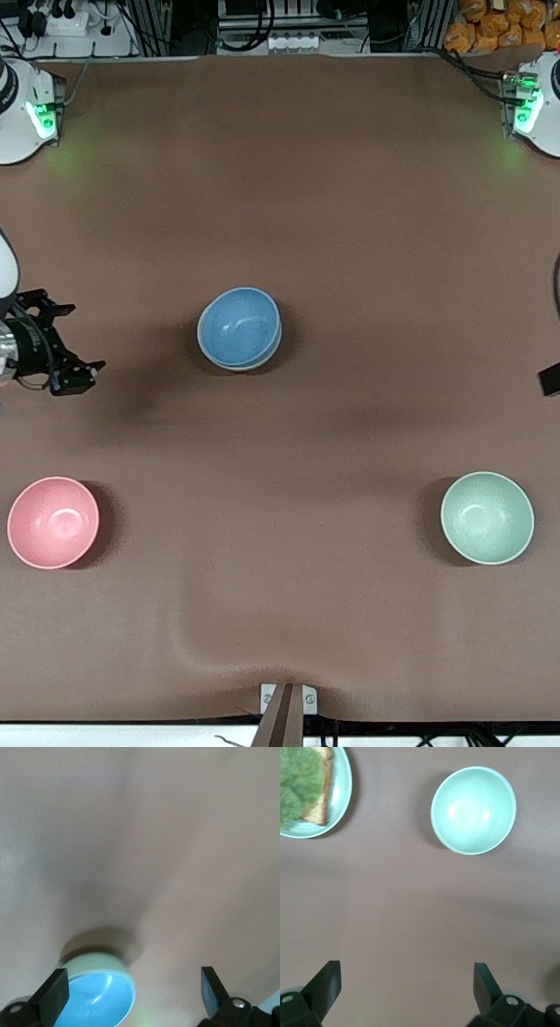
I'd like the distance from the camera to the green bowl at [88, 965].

33.2 centimetres.

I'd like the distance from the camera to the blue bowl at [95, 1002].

40.3 centimetres.

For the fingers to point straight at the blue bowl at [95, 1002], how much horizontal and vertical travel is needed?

Left: 8.6 centimetres, down: 17.4 centimetres.

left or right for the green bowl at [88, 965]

Left.

